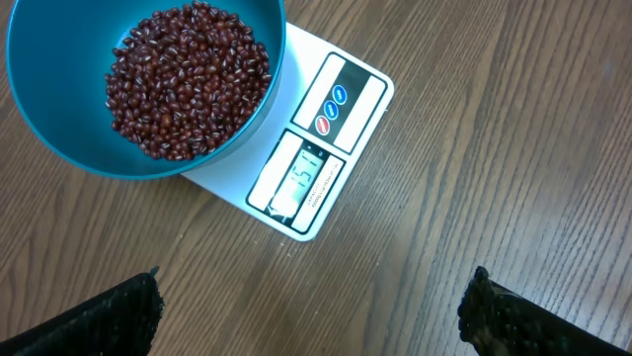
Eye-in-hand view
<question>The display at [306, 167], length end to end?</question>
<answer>It comes to about 5.4 centimeters.</answer>
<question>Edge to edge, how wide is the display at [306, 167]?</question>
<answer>Something like 1.9 centimeters.</answer>
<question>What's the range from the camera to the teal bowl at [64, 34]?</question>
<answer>Depth: 21.3 centimeters.</answer>
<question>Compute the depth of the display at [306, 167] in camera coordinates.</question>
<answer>Approximately 25.4 centimeters.</answer>
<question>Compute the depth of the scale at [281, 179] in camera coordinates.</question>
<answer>I'd estimate 25.4 centimeters.</answer>
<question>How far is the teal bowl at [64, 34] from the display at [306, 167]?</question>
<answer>Approximately 18.8 centimeters.</answer>
